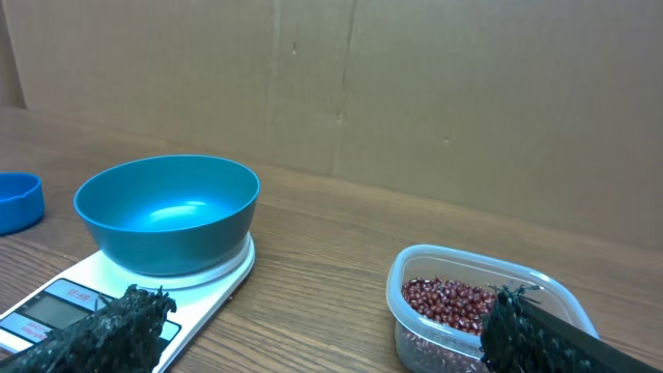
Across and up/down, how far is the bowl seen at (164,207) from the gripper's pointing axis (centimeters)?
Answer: left: 19.5cm; down: 11.7cm
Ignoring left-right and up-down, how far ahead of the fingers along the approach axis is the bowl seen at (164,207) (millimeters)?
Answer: roughly 273mm
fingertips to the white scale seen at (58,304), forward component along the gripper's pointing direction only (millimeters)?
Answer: roughly 147mm
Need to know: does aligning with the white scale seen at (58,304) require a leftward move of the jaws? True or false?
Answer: true
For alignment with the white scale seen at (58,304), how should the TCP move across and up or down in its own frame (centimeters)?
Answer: left: 23.7cm; down: 14.4cm
